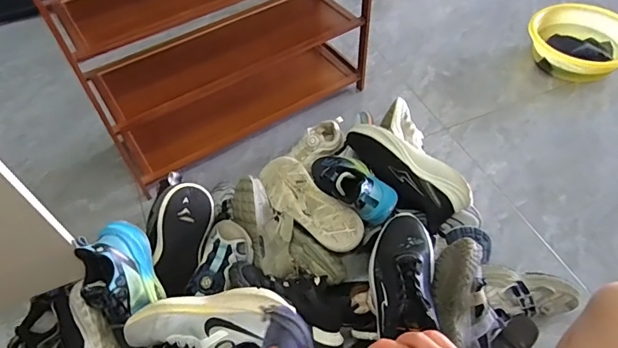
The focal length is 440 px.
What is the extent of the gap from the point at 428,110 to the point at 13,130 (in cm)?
112.2

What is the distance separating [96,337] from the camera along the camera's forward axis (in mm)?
755

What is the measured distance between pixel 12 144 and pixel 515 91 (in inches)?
54.07

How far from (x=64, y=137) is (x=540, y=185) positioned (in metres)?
1.230

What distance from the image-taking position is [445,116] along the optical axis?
1.191 meters

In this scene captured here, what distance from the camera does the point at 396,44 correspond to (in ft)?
4.704

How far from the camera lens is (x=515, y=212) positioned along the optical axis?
0.994 meters

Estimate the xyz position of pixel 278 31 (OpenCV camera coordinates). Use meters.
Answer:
(-0.083, -0.391, 1.201)

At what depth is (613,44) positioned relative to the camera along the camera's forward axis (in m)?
1.266

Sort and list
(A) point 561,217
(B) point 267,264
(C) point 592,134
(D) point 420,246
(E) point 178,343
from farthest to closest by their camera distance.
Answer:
(C) point 592,134, (A) point 561,217, (B) point 267,264, (D) point 420,246, (E) point 178,343

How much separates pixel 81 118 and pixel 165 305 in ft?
2.580

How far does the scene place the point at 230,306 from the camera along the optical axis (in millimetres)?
679

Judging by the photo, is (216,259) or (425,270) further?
(216,259)

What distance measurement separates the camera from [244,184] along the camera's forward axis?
86.0 cm

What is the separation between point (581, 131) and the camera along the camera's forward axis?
113.7 centimetres

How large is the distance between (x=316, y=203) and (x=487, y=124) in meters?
0.568

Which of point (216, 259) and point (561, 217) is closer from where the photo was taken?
point (216, 259)

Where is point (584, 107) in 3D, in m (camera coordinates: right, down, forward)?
(0.764, -0.183, 1.212)

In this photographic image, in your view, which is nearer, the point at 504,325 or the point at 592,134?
the point at 504,325

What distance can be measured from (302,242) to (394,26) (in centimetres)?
105.4

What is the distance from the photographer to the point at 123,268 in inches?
29.10

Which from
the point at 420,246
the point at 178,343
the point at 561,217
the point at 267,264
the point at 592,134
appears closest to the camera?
the point at 178,343

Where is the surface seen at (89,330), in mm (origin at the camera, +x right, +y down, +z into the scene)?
(-375, 268, 747)
